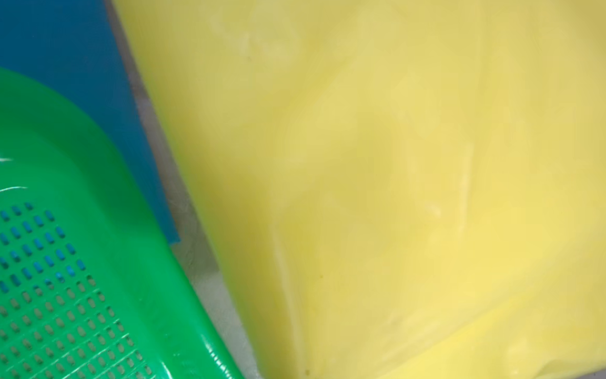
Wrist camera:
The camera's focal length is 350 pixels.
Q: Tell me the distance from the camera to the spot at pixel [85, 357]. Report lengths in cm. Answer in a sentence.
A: It's about 22 cm away.
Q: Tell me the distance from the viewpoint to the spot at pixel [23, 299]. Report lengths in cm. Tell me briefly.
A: About 21 cm.
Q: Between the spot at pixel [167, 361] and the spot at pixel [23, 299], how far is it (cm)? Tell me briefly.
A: approx 9 cm
